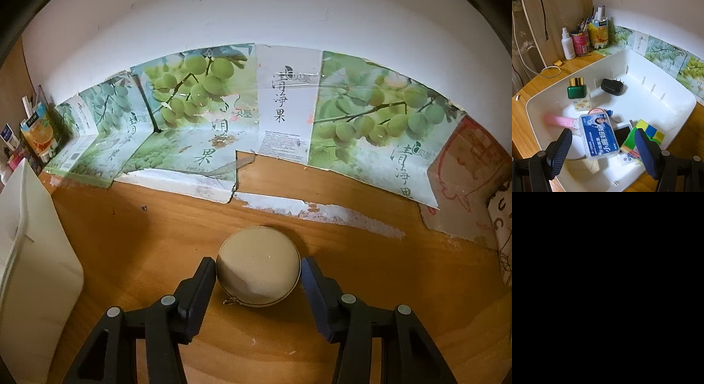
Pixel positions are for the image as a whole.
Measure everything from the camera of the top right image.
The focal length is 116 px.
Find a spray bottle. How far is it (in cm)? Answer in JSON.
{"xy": [568, 43], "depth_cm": 37.9}
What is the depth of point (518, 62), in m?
0.359
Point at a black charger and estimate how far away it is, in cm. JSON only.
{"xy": [612, 87], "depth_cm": 31.1}
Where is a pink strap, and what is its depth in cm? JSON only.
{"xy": [560, 121], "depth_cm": 25.5}
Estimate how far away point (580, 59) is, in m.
0.435
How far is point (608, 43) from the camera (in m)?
0.470
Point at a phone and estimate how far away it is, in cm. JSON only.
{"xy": [622, 133], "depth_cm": 23.3}
